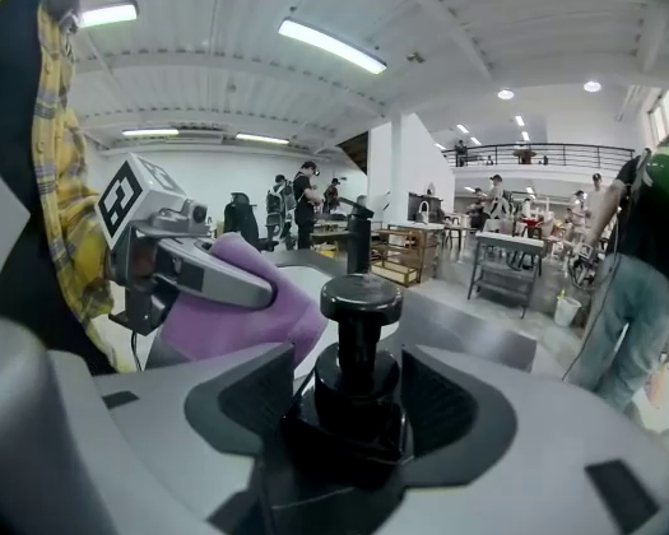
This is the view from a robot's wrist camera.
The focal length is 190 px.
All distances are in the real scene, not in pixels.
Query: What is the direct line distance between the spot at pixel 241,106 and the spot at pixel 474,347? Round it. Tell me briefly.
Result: Around 4.4 m, point to point.
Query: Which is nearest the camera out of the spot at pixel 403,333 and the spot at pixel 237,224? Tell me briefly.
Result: the spot at pixel 403,333
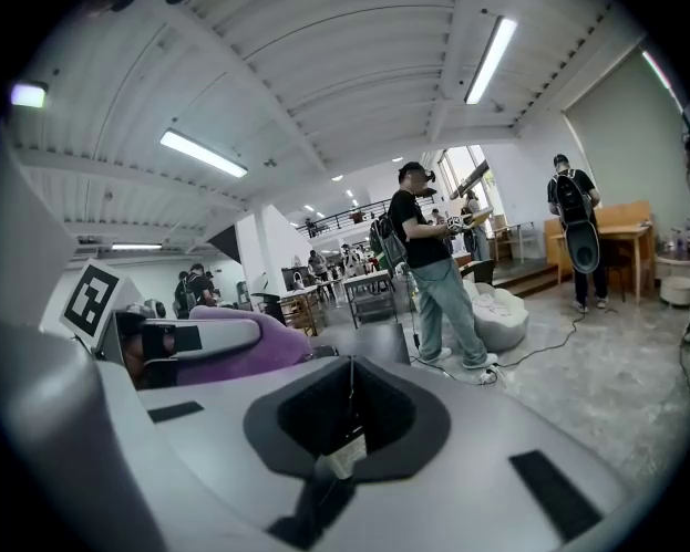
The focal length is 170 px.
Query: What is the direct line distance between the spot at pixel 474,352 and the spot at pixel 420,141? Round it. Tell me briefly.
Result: Around 3.2 m, point to point.
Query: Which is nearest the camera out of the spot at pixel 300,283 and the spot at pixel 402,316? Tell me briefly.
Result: the spot at pixel 402,316
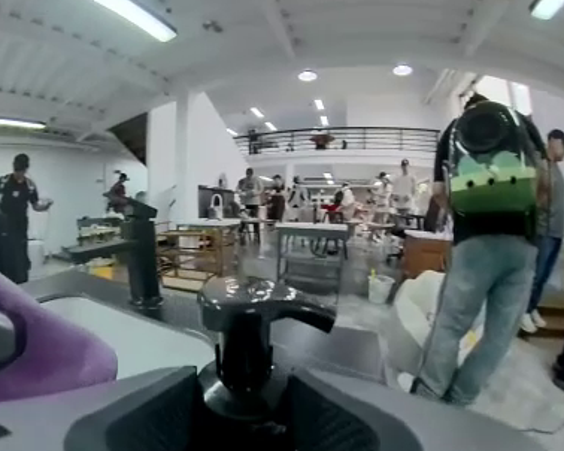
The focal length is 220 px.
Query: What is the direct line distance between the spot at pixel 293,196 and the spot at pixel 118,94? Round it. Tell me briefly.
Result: Around 3.4 m, point to point.
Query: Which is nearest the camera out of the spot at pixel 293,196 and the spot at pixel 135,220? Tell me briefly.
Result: the spot at pixel 135,220
